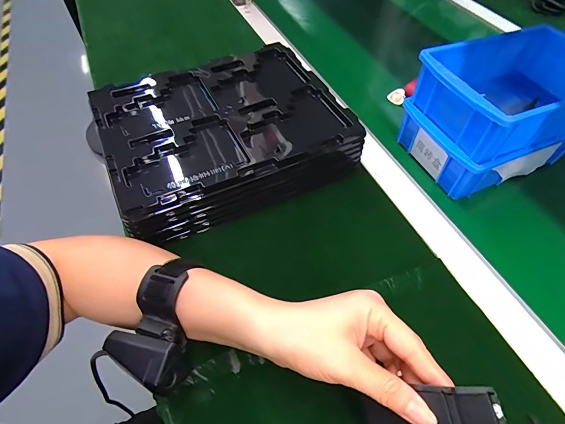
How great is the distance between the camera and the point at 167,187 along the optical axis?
1.063 ft

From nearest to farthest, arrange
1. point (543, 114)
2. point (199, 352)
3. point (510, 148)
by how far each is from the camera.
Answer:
1. point (199, 352)
2. point (543, 114)
3. point (510, 148)

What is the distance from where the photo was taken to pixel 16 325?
246 mm

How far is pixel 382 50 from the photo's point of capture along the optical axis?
95.1 centimetres

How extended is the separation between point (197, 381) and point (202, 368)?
1.1 centimetres

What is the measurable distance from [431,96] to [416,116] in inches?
1.51

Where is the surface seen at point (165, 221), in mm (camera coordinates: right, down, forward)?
(-116, 10, 335)

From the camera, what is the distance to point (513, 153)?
0.368m

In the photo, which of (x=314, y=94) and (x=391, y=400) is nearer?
(x=391, y=400)

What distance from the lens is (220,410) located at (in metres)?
0.274

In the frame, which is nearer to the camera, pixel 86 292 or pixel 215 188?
pixel 86 292

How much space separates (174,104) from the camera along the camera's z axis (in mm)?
430

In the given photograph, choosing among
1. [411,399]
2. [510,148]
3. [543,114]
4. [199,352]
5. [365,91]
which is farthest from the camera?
[365,91]

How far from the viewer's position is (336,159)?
38.9 centimetres

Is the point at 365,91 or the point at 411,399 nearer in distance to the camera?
the point at 411,399

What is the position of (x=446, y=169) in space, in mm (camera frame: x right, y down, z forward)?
(195, -51, 402)

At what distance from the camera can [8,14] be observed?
1.525m

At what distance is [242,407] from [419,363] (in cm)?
14.8

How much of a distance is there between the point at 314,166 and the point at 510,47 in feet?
0.965

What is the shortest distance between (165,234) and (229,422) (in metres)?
0.182

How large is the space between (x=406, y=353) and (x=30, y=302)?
27.0cm

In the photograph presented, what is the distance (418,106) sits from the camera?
41.1 cm

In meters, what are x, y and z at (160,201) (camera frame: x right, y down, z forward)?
(-0.114, -0.010, 0.317)
